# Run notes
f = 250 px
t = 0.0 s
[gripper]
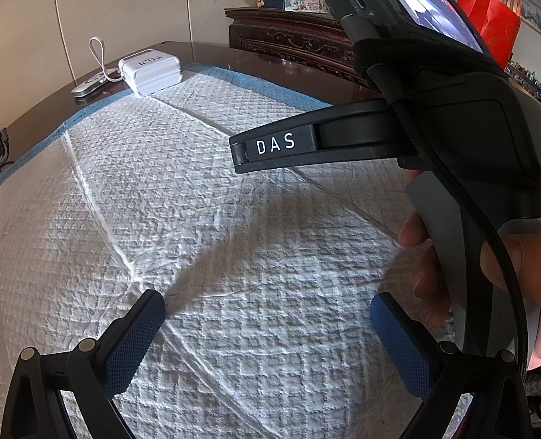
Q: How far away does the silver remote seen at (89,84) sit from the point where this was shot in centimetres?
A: 30.3
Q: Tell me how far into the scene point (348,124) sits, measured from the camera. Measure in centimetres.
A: 6.7
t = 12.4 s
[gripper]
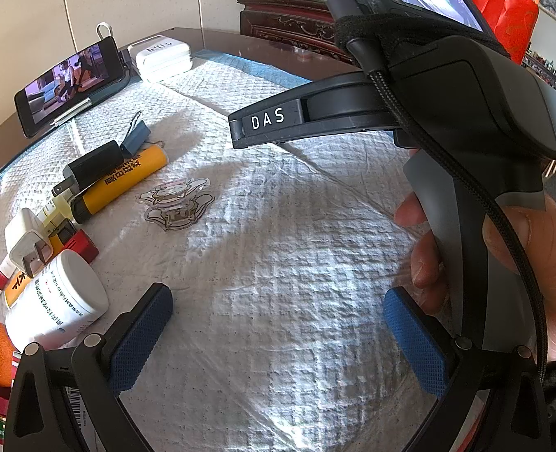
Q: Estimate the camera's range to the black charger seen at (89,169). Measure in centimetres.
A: 13.0
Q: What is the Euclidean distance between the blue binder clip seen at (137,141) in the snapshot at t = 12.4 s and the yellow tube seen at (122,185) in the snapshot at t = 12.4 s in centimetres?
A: 5.1
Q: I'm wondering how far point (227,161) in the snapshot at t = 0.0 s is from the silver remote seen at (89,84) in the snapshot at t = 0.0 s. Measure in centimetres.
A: 37.7
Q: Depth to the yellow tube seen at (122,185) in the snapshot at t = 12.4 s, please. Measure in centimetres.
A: 14.2
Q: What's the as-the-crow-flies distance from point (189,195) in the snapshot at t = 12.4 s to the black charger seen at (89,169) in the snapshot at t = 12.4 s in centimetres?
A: 7.4
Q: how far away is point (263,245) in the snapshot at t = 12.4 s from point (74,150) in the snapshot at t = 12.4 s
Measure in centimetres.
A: 21.6
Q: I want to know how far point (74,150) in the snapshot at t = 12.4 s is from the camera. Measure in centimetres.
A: 18.1
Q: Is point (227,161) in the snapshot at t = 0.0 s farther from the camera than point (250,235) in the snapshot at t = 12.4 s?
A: yes
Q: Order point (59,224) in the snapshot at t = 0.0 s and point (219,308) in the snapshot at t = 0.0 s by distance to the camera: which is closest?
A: point (219,308) in the snapshot at t = 0.0 s
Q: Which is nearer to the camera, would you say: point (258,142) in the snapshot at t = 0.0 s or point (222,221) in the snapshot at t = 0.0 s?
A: point (258,142) in the snapshot at t = 0.0 s
